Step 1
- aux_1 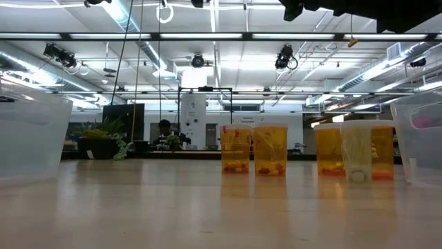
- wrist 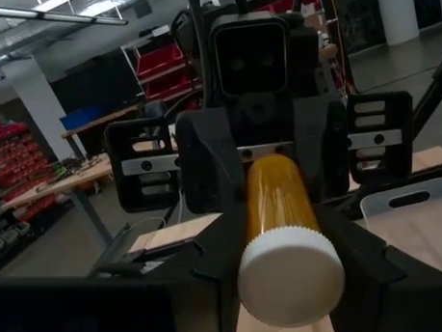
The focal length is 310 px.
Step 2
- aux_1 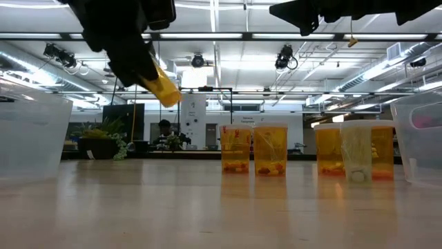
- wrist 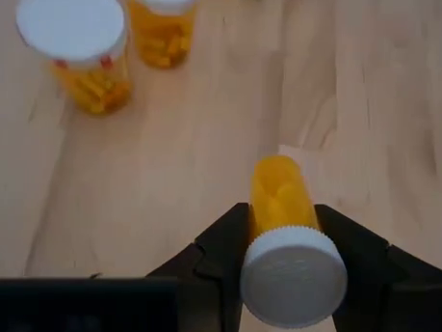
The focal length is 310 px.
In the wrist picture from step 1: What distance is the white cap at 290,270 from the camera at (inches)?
Approximately 2.7 inches
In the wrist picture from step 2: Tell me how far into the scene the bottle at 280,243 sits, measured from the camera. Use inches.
Approximately 2.7 inches
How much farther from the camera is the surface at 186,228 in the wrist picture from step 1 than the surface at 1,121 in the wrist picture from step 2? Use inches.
21.2 inches
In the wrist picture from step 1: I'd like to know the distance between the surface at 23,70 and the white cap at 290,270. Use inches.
Approximately 226.9 inches
